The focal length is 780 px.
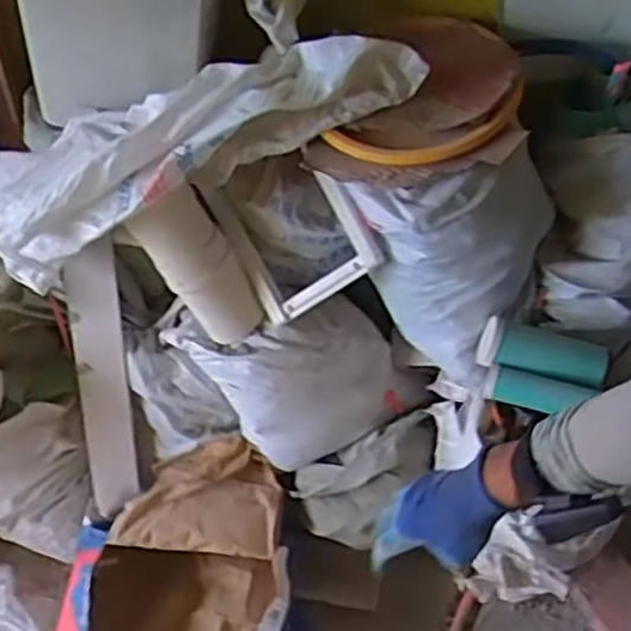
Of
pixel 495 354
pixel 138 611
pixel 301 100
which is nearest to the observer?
pixel 301 100

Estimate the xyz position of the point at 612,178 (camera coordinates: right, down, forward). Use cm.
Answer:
(41.1, -18.9, 108.1)

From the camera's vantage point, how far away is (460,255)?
40.69 inches

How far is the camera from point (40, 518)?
54.58 inches

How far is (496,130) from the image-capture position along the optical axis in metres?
0.957

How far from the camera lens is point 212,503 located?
1.306 meters

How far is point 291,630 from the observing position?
1322 mm

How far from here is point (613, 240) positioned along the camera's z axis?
1063 mm

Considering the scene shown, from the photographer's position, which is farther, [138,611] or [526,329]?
[138,611]

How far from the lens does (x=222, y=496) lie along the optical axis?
1311 millimetres

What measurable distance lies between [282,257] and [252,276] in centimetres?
6.3

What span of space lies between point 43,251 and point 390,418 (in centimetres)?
57.9

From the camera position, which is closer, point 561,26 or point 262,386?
point 561,26

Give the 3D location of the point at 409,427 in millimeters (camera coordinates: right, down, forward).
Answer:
(149, 177, 1233)

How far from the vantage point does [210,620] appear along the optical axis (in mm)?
1309

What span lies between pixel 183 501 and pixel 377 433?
0.346 metres

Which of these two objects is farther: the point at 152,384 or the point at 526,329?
the point at 152,384

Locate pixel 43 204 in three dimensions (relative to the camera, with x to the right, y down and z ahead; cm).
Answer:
(-35.1, -14.2, 103.3)

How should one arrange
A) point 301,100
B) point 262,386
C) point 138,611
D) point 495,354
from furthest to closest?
point 138,611
point 262,386
point 495,354
point 301,100

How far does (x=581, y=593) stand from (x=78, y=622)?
83.3 cm

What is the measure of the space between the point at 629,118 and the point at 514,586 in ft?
2.150

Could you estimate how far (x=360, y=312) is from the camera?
1.208m

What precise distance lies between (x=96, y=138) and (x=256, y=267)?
288 mm
